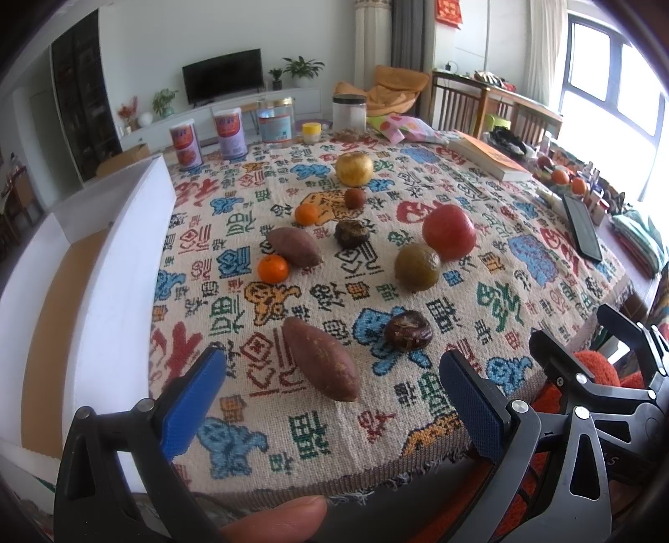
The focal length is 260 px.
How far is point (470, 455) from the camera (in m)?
0.170
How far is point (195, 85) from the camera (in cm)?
192.1
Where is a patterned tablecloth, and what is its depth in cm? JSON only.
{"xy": [417, 401], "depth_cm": 18.9}
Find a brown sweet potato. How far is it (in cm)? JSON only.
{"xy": [320, 364], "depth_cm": 18.0}
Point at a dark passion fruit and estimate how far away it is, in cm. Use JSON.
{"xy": [407, 330], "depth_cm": 20.7}
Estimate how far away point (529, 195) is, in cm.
43.4
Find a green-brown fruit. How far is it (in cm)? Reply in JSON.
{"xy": [417, 268], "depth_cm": 24.1}
